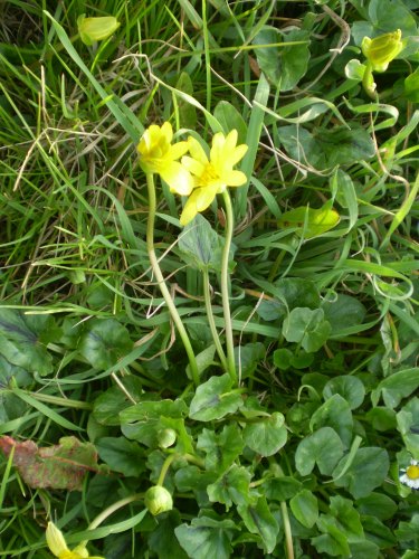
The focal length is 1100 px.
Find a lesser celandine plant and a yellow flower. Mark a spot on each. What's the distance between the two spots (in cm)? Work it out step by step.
Lesser celandine plant: pixel (178, 182), depth ≈ 39.1 cm
Yellow flower: pixel (212, 171), depth ≈ 39.7 cm
Offset in the image plane ≈ 1.3 cm
Depth offset = 39.7 - 39.1 = 0.6 cm
Straight-line distance = √(offset in the image plane² + depth offset²) = √(1.3² + 0.6²) = 1.4 cm
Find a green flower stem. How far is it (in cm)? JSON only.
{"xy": [162, 278], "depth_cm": 42.4}
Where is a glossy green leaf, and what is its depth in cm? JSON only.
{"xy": [327, 145], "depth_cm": 46.8}
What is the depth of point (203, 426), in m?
0.460
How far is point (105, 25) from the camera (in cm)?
44.5
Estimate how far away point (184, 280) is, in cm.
47.7
